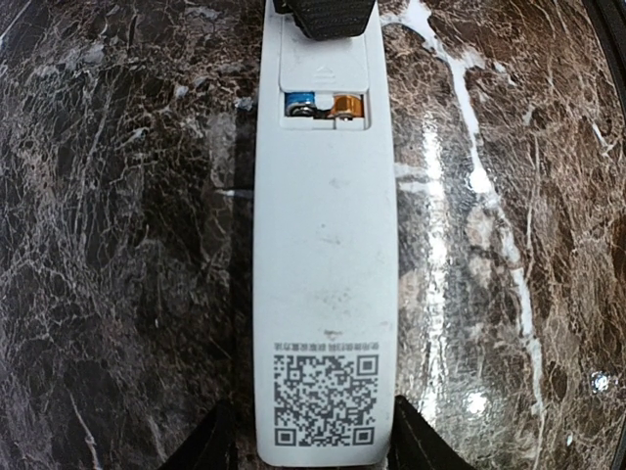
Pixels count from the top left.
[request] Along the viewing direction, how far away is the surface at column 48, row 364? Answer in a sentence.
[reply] The scene depth at the surface at column 48, row 364 is 9.7 cm.
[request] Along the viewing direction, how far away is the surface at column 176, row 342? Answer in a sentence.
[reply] The scene depth at the surface at column 176, row 342 is 9.8 cm.
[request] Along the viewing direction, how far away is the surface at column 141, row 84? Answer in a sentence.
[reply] The scene depth at the surface at column 141, row 84 is 10.6 cm.
